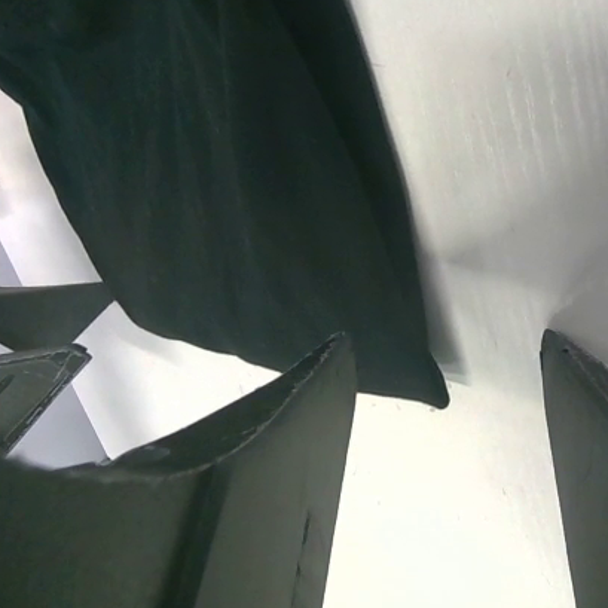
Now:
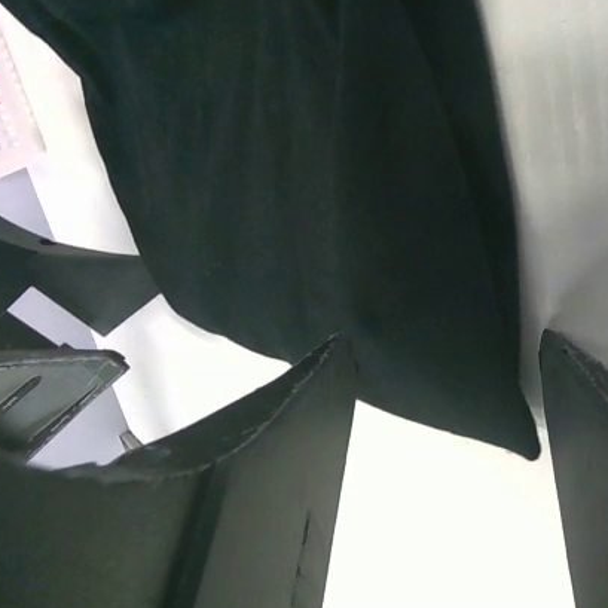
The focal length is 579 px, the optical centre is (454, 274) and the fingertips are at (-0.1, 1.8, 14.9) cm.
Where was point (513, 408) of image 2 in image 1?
[423, 366]
